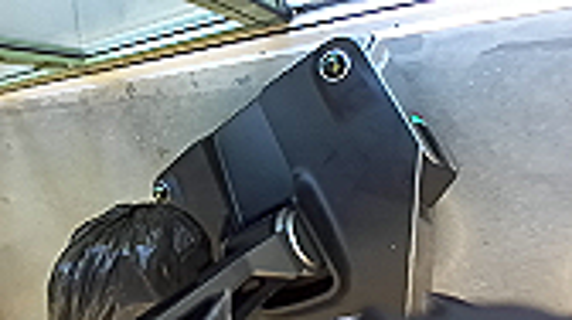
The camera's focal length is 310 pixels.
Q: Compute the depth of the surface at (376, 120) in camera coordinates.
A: 19.5 in
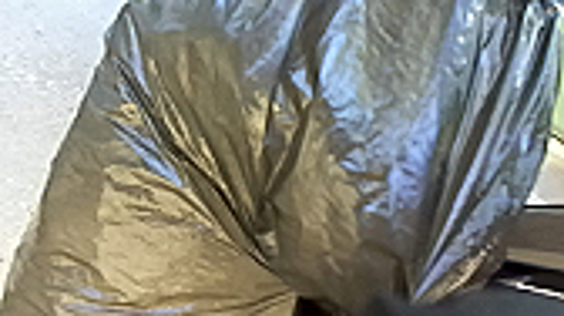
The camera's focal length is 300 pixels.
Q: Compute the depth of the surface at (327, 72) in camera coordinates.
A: 5.1 in
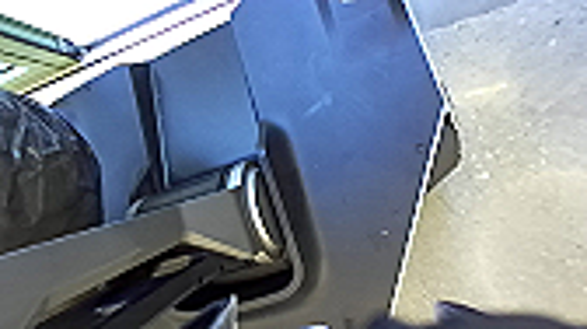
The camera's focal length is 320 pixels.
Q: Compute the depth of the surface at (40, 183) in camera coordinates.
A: 11.2 in
